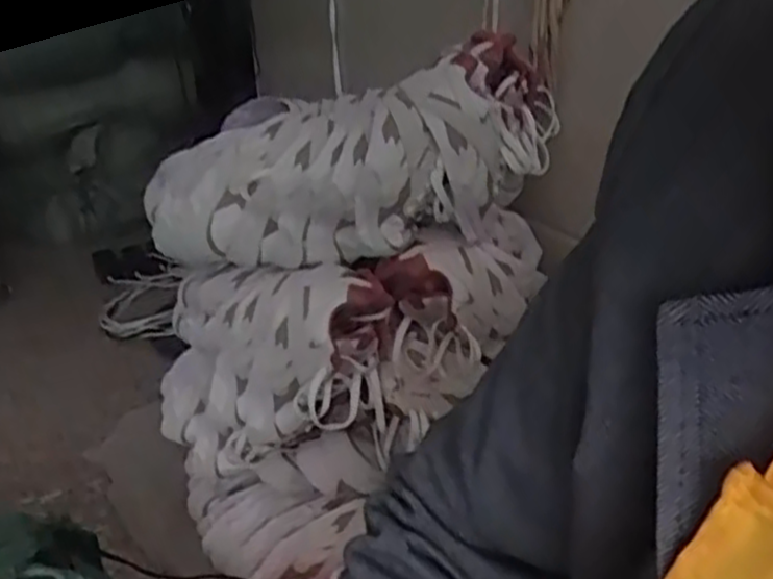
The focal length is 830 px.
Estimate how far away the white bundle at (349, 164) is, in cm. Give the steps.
Edge pixels: (154, 243), (552, 97)
Physical size ~ 40.2 cm
Apparent size = sqrt((552 - 154)**2 + (243 - 97)**2) = 424 px
Depth = focal length * physical size / apparent size = 830 * 40.2 / 424 = 78.7 cm
